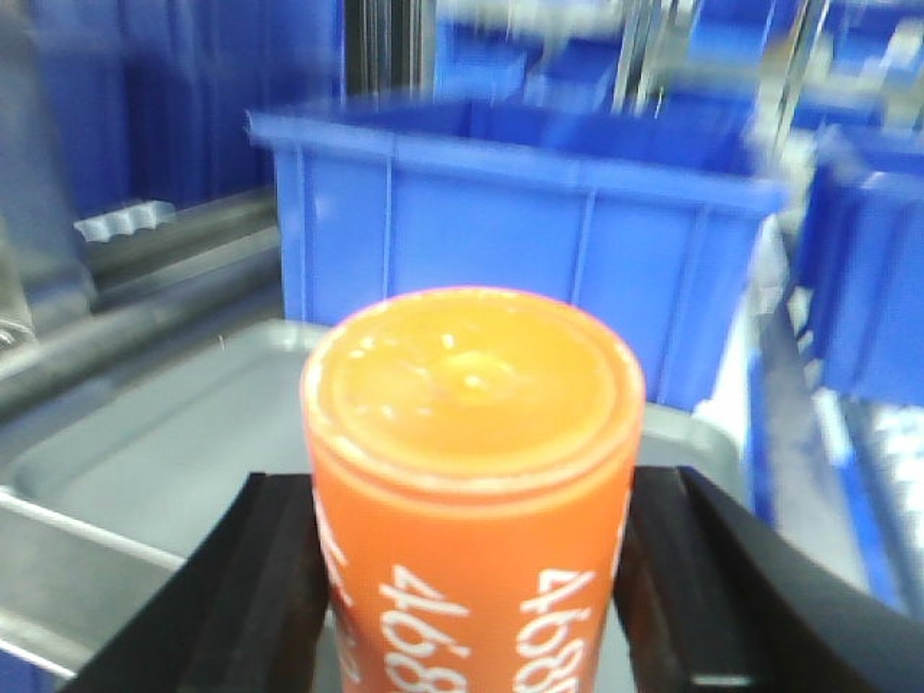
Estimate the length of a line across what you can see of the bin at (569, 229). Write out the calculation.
Physical span: about 32.4 cm
Endpoints: (275, 162), (747, 271)
Apparent span = sqrt((747 - 275)^2 + (271 - 162)^2) = 484 px
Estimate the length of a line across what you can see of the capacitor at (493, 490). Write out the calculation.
Physical span: about 3.9 cm
Endpoints: (314, 490), (630, 490)
Apparent span = 630 - 314 = 316 px
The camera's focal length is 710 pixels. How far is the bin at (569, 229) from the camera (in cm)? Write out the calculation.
Distance from the camera = focal length * physical span / apparent span = 710 * 32.4 / 484 = 47.5 cm
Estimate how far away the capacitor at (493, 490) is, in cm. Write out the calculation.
Distance from the camera = focal length * physical span / apparent span = 710 * 3.9 / 316 = 8.8 cm
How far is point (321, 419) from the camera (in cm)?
8.5
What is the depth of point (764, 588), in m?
0.08
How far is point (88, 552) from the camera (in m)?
0.32
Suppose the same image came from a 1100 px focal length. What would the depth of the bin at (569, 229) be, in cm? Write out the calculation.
Distance from the camera = focal length * physical span / apparent span = 1100 * 32.4 / 484 = 73.6 cm
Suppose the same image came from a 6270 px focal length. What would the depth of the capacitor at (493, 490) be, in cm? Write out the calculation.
Distance from the camera = focal length * physical span / apparent span = 6270 * 3.9 / 316 = 77.4 cm
